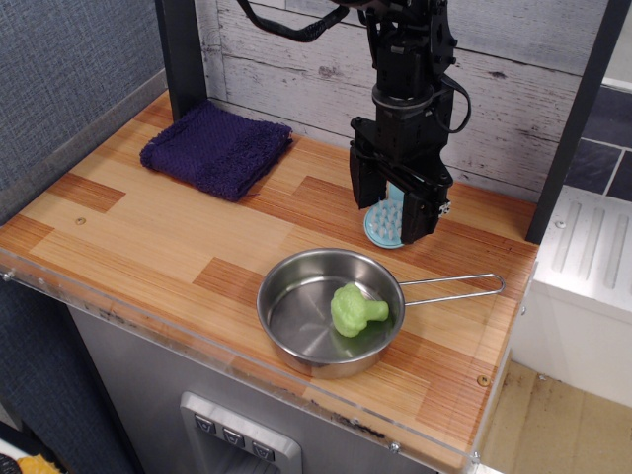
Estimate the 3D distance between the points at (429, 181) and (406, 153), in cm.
2.7
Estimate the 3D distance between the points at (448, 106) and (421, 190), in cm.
6.0
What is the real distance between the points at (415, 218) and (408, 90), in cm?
8.8
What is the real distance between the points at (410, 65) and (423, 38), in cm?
2.0
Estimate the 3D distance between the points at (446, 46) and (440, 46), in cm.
1.0
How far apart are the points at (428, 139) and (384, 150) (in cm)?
3.0
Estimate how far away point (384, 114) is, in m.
0.399
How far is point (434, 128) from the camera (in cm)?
41.0
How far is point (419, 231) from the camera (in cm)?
43.6
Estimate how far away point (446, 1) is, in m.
0.350
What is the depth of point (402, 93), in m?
0.380
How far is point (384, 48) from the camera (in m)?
0.369
